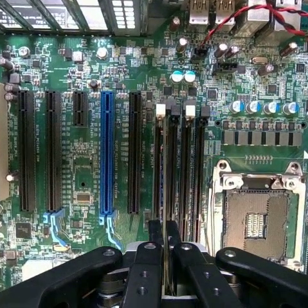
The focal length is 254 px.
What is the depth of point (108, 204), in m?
0.188
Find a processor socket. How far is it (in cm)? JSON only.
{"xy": [256, 218], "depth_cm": 19.7}
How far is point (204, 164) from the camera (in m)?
0.195
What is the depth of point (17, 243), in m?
0.199
